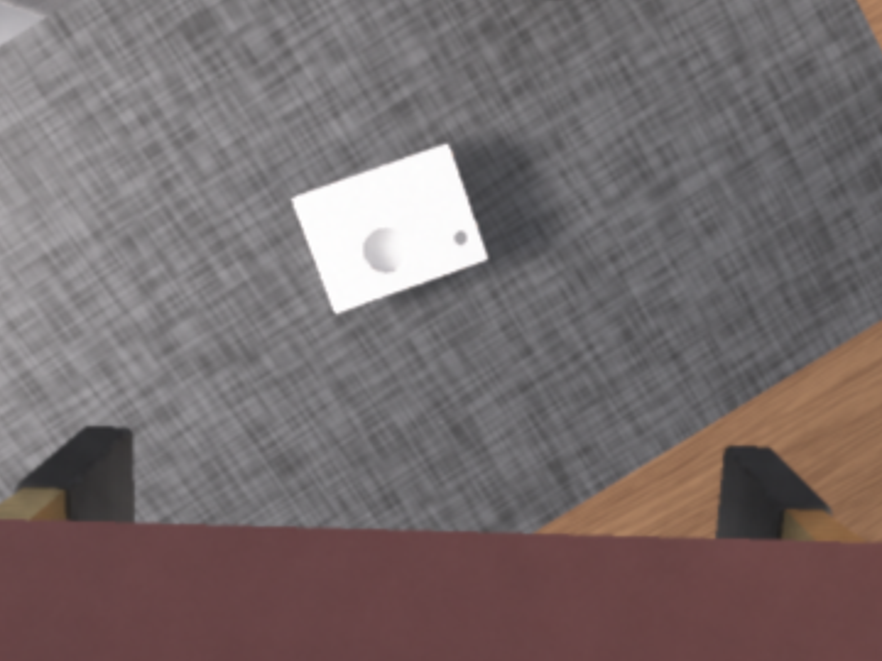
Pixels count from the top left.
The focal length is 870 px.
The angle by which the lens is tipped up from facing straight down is 13 deg.
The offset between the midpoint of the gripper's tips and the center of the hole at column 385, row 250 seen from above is 1 centimeter.
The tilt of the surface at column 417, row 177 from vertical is 90 deg.
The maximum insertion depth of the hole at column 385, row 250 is 1 centimeter.
